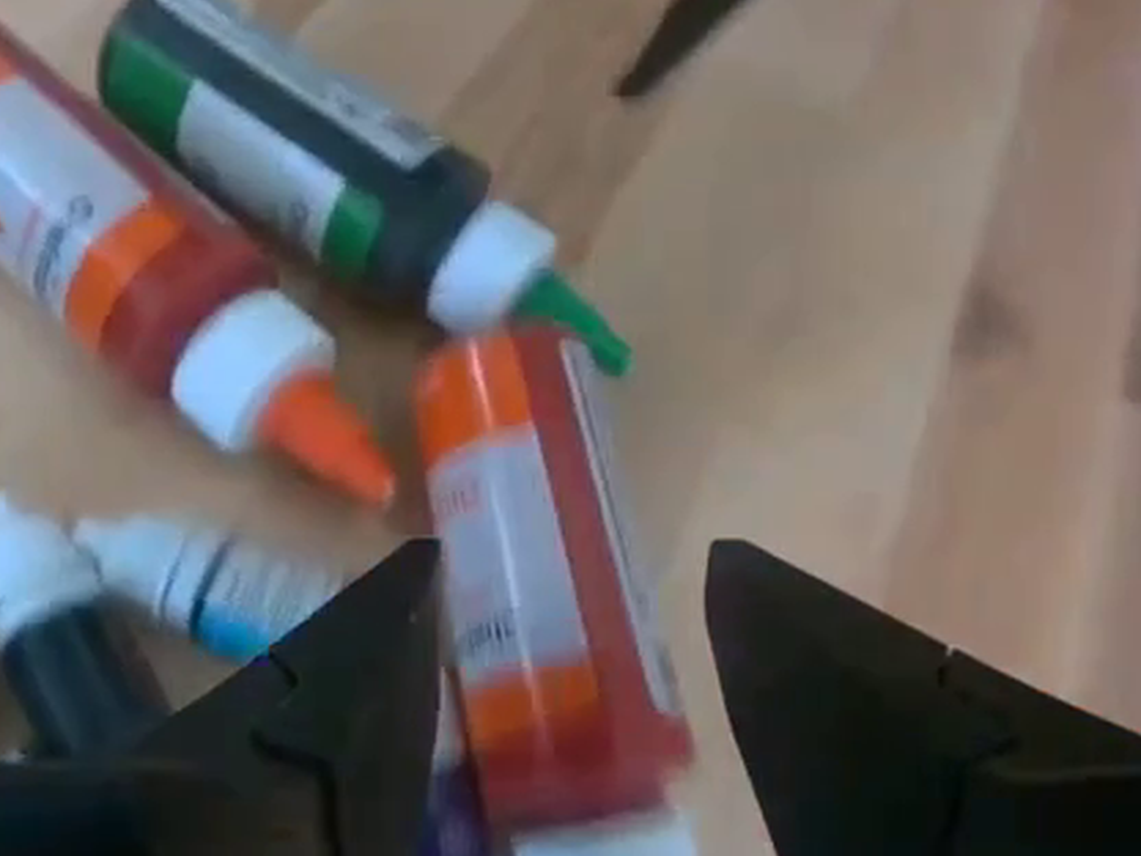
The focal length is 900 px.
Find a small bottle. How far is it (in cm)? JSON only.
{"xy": [582, 747], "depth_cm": 12.6}
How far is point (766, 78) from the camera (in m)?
0.24
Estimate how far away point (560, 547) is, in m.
0.14
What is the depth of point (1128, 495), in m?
0.20
